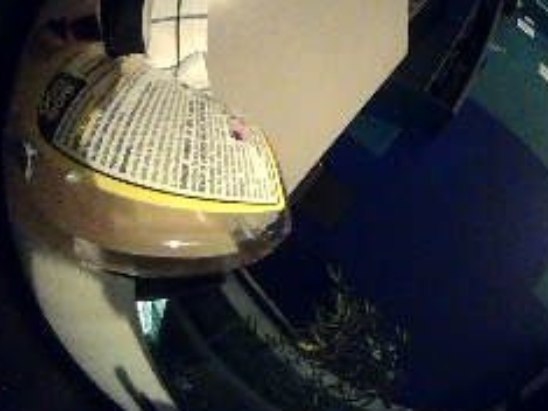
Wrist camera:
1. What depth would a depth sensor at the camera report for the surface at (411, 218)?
110.5cm
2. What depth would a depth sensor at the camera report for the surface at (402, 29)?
25.2cm
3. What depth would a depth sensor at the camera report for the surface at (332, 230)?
156.2cm
